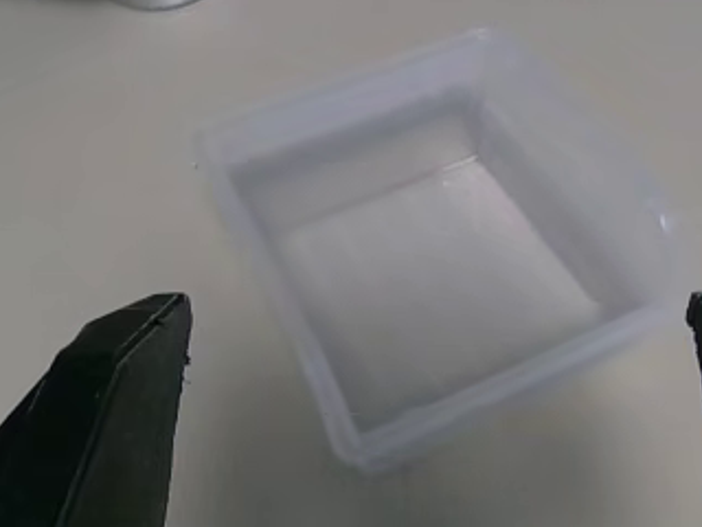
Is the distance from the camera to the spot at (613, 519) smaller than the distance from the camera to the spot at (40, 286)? yes
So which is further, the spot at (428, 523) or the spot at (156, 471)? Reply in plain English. The spot at (428, 523), I'd say.
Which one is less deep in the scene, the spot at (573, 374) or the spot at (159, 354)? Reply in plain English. The nearer one is the spot at (159, 354).
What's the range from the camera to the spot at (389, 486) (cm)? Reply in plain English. The camera is 21.2 cm from the spot at (389, 486).
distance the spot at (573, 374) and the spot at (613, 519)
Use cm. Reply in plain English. Approximately 4.1 cm.
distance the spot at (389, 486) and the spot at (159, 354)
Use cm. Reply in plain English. Around 11.4 cm, point to point.
